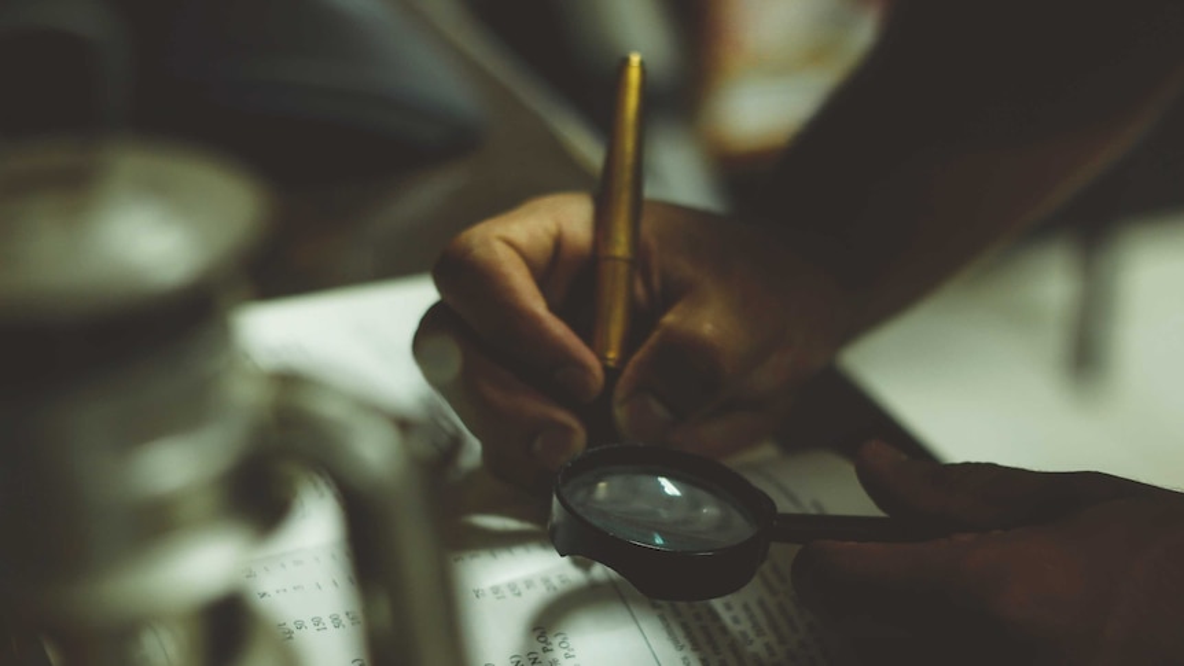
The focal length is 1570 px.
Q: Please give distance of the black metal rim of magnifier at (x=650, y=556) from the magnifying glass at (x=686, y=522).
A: 2.9 cm
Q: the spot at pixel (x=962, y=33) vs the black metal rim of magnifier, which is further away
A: the spot at pixel (x=962, y=33)
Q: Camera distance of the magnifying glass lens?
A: 44.7 cm
